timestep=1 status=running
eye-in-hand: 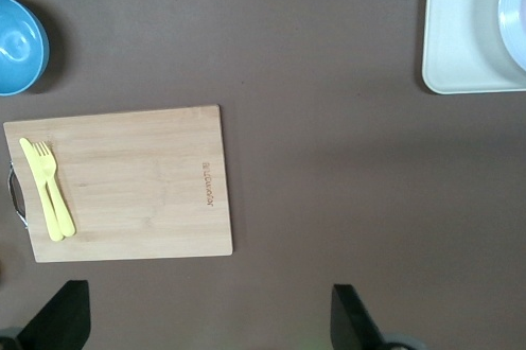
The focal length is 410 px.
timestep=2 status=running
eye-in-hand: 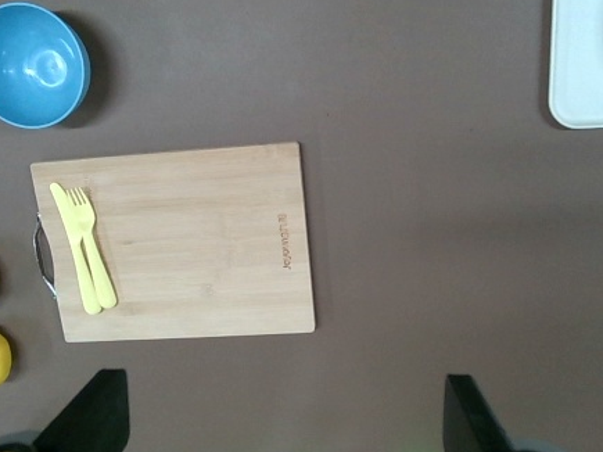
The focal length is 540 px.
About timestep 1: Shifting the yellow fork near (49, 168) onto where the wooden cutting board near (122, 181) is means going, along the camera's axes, 112 mm to the right, 21 mm down and 5 mm forward.
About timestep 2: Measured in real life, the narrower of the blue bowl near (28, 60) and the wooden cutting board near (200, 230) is the blue bowl.
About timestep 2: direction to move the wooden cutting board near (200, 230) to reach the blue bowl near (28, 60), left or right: left
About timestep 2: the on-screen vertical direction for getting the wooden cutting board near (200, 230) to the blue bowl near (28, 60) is up
